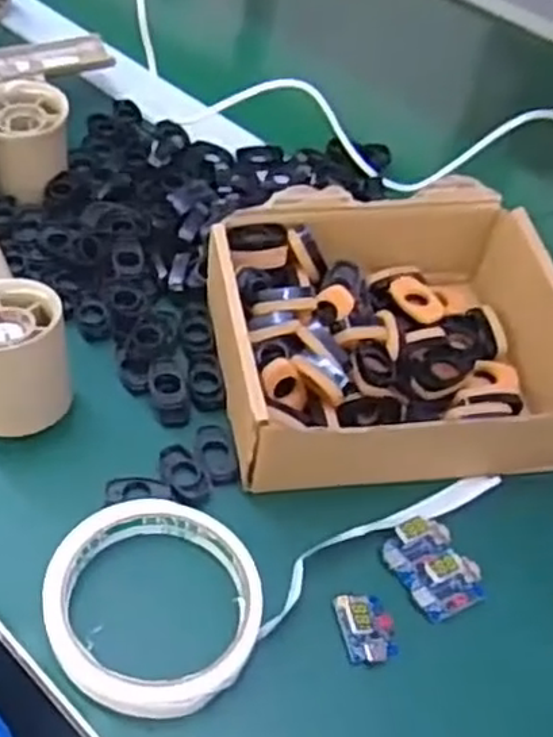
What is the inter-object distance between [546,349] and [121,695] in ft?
0.883

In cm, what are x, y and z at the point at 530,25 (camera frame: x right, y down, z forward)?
(31.0, -42.6, 115.2)

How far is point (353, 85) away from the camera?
4.606 feet

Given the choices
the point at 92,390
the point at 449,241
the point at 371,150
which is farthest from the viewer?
the point at 371,150

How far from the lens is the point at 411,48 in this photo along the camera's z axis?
1325mm

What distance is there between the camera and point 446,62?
1.299 metres

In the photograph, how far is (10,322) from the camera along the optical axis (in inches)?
15.51

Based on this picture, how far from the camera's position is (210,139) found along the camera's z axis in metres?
0.576

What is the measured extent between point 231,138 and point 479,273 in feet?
0.628

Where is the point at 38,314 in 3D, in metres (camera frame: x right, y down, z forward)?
(-0.117, -0.026, 0.403)

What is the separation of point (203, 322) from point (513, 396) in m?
0.166

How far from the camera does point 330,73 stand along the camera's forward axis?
1420 mm

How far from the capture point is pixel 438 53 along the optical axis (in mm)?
1300

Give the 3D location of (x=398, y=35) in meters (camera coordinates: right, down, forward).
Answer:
(0.169, -0.484, 1.324)

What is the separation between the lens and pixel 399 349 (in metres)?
0.450

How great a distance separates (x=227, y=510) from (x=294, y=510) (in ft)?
0.109

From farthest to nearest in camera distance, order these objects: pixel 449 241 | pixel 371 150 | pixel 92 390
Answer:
pixel 371 150 → pixel 449 241 → pixel 92 390

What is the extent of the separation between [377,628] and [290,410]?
0.382 ft

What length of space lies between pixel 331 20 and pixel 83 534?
1.192 m

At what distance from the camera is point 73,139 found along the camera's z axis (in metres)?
0.564

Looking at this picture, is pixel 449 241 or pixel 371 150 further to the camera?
pixel 371 150
